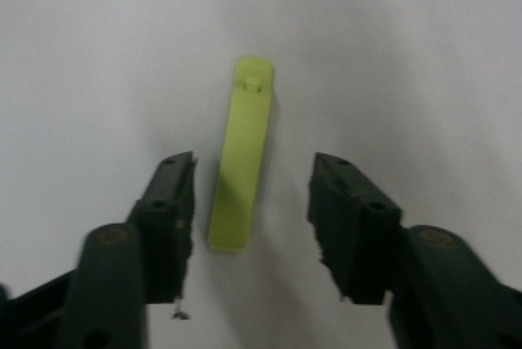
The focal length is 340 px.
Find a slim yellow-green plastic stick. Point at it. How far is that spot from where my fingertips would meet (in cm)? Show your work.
Where the fingertips would meet: at (246, 182), depth ≈ 11.2 cm
Slim yellow-green plastic stick: at (237, 185), depth ≈ 11.0 cm
Ahead = object depth - fingertip depth = 11.0 - 11.2 = -0.2 cm
Right of the fingertips ≈ -0.3 cm
Down from the fingertips ≈ 0.1 cm
Distance = sqrt(ahead^2 + right^2 + down^2) = sqrt((-0.2)^2 + (-0.3)^2 + 0.1^2) = 0.4 cm
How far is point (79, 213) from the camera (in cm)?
12.2
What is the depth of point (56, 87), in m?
0.120
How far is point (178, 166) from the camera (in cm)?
8.9
